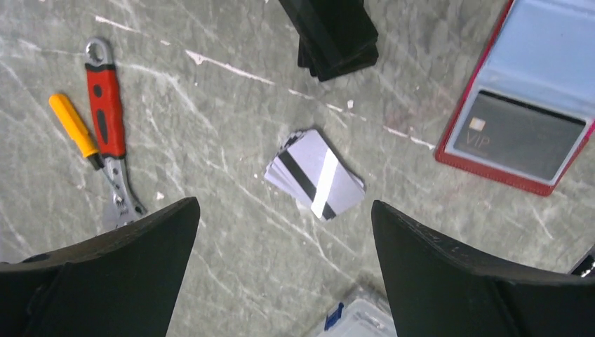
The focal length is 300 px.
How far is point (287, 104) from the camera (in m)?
0.302
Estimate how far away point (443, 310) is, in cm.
7.8
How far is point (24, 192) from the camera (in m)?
0.441
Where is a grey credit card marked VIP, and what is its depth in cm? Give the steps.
Location: (517, 135)
Edges: (465, 120), (569, 151)
Span in the image = √((569 - 465)² + (151 - 120)²) = 109 px
Actual span ≈ 8.6 cm
Distance = focal length × actual span / span in the image = 300 × 8.6 / 109 = 23.7 cm
